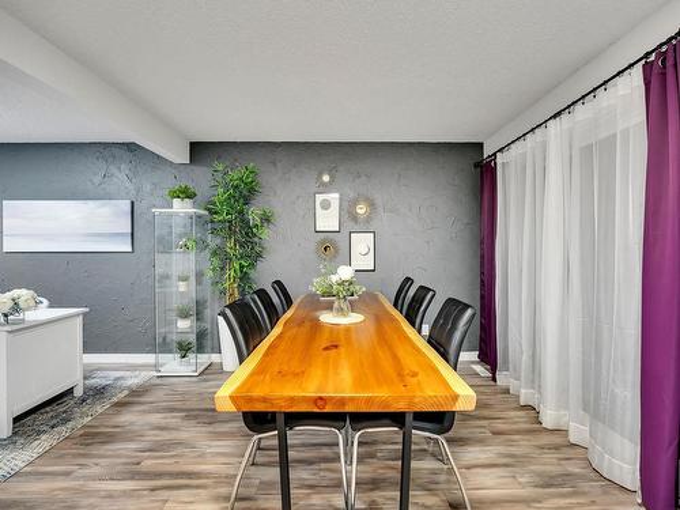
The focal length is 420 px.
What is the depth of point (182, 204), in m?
4.492
